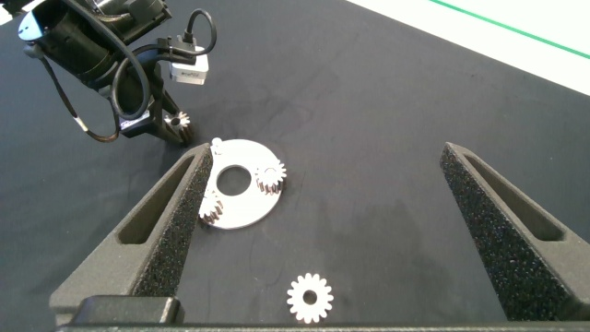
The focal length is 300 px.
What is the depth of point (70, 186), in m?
0.42
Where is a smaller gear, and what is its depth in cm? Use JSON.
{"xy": [212, 207], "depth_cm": 37.9}
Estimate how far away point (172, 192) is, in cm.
9.7
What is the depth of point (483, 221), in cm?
9.6
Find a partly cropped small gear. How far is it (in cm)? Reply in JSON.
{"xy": [310, 299], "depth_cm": 34.6}
